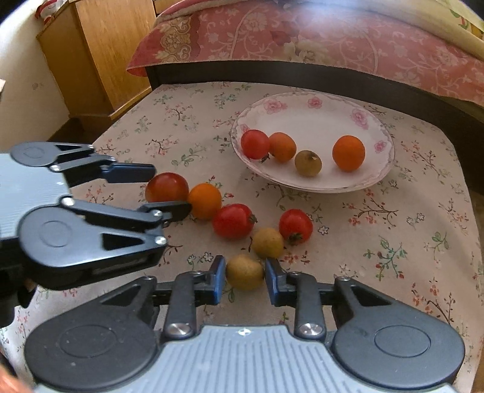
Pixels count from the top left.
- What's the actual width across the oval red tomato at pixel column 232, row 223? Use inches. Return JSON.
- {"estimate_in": 1.3}
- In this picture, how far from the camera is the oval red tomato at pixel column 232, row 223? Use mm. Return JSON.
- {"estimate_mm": 185}
